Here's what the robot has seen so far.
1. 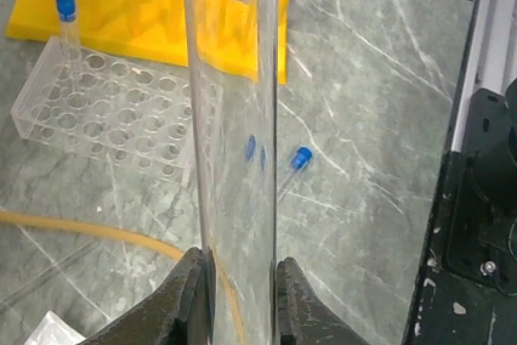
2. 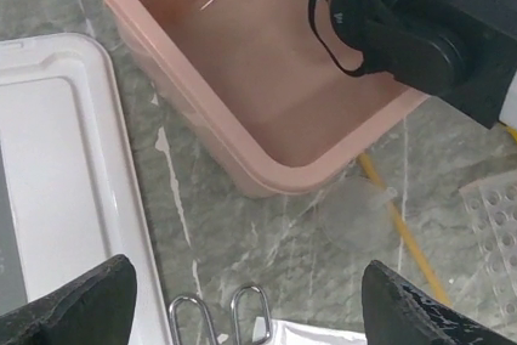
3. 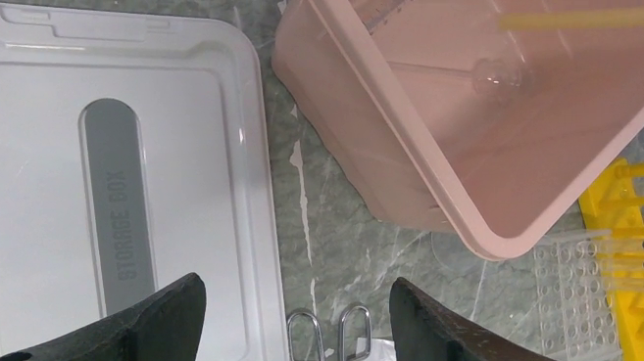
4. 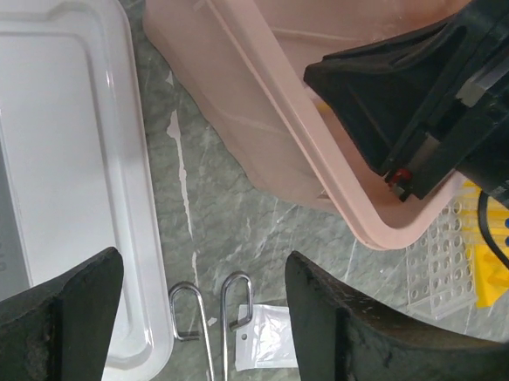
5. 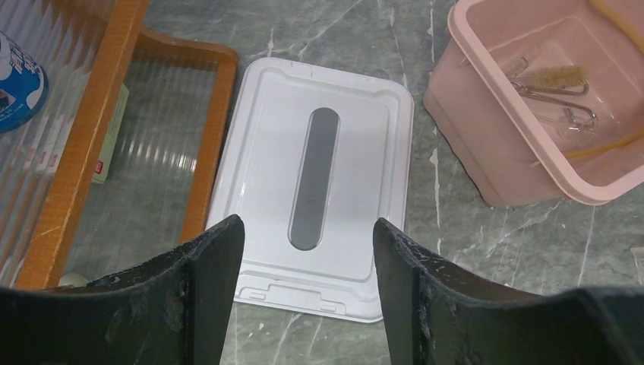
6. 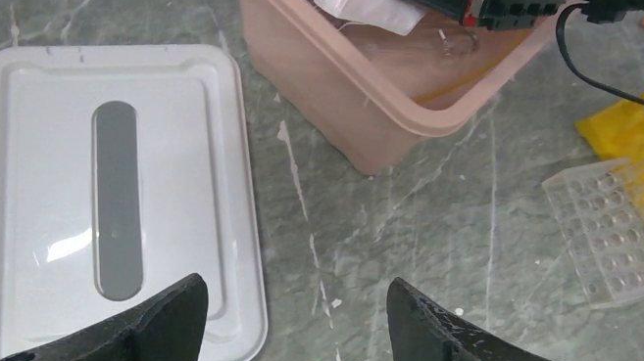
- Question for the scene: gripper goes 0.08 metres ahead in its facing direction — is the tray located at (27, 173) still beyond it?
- yes
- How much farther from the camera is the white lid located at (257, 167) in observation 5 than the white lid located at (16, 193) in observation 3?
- 0.109 metres
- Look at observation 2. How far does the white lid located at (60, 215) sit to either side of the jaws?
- left: 0.150 metres
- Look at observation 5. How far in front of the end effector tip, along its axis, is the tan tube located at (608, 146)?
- 0.207 metres
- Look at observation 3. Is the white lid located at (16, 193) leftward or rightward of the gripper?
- left
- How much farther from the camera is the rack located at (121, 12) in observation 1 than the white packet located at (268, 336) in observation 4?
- 0.107 metres
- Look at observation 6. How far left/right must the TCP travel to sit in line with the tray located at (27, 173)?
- left: 0.224 metres
